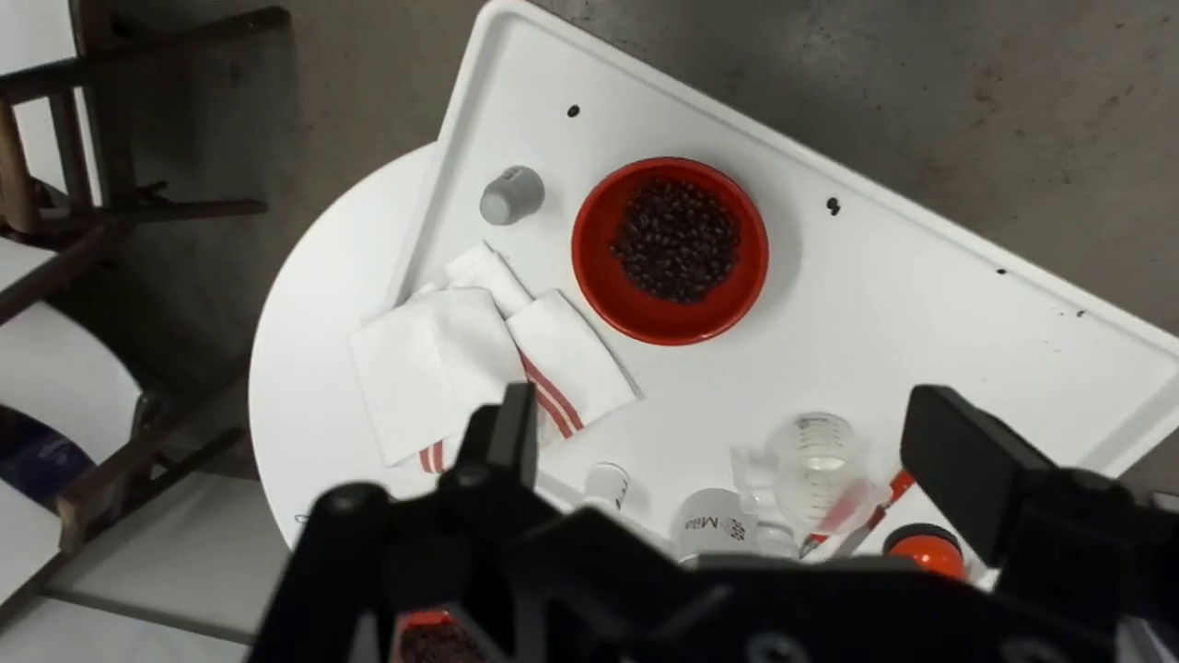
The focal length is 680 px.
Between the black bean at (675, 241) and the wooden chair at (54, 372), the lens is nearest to the black bean.
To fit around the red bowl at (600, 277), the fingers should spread 16.2 cm.
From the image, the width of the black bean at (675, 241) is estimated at 10.6 cm.
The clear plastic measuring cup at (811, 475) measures 13.0 cm across.
